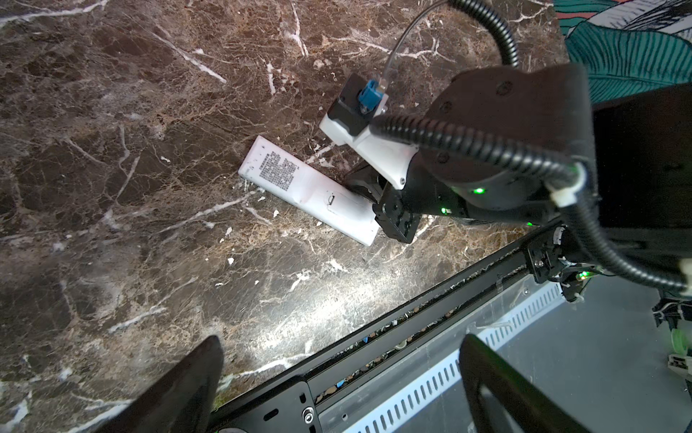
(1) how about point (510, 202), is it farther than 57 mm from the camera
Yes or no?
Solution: Yes.
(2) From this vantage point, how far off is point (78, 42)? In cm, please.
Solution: 24.4
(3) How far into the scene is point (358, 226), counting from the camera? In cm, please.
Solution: 30.5
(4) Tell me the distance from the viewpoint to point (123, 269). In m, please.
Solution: 0.238
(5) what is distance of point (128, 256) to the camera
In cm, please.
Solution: 24.0
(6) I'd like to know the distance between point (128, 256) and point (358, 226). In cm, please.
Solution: 24.2
